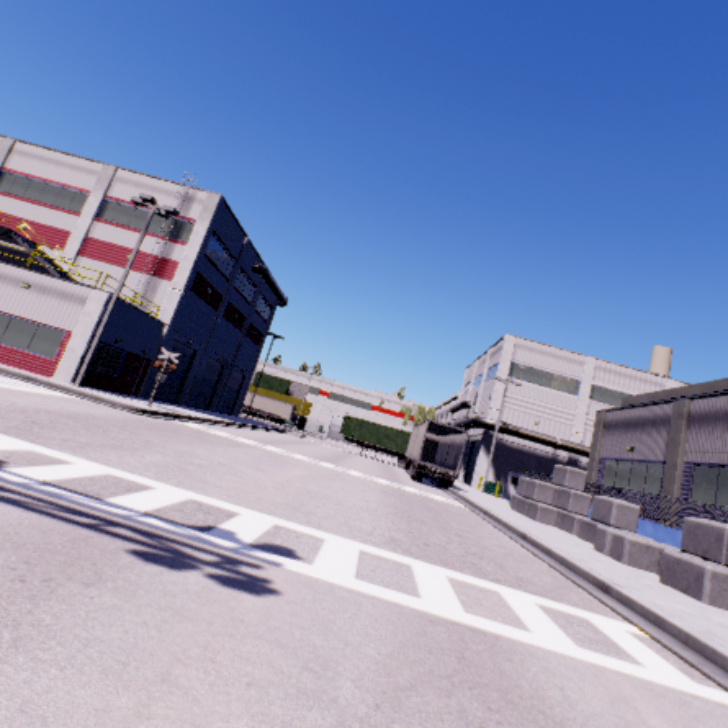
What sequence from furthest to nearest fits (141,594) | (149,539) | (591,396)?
(591,396)
(149,539)
(141,594)

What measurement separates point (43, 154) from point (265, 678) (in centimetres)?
4459

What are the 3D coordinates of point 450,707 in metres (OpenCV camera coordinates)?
(0.64, 2.43, 4.06)

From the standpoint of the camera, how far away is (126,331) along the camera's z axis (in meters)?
30.9

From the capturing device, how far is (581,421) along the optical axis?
4979 cm

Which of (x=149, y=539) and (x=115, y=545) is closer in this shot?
(x=115, y=545)

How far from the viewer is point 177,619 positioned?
423 centimetres

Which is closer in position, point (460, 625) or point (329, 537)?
point (460, 625)

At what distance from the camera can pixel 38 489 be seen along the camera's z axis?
6.70 meters

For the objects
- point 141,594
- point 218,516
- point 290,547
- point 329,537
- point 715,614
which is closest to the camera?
point 141,594

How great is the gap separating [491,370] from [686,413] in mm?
35608

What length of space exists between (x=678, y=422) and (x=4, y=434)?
22.3 metres

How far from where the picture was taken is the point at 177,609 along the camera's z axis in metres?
4.40

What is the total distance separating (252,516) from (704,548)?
12194mm

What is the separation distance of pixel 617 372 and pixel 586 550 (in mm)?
38083

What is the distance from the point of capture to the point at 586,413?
49891 millimetres

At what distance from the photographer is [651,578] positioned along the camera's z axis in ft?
47.5

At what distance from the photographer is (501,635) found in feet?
20.4

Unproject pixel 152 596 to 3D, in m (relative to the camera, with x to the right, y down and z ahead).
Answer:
(-1.67, 1.81, 4.52)

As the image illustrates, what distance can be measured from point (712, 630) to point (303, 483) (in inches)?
394

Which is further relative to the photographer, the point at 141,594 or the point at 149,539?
the point at 149,539

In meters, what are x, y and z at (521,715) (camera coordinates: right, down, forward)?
(1.20, 2.62, 4.27)

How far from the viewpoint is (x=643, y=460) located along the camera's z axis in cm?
2372
